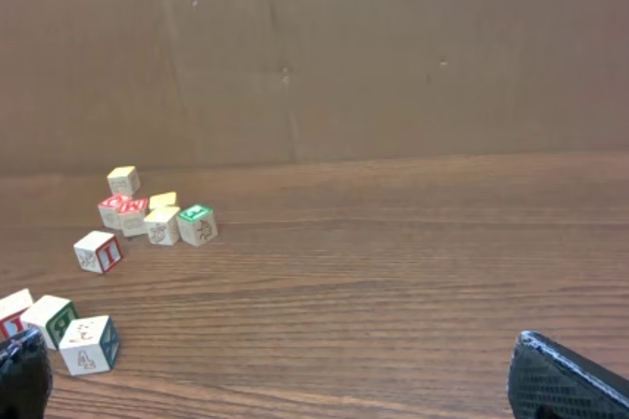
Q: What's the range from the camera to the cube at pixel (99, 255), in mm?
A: Somewhere near 471 mm.
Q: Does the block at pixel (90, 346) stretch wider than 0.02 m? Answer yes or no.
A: Yes
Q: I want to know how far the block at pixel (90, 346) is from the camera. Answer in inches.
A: Maybe 13.5 in.
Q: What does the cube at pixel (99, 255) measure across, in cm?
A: Best guess: 4.3 cm.
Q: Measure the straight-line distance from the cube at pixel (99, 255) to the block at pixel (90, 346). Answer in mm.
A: The distance is about 141 mm.
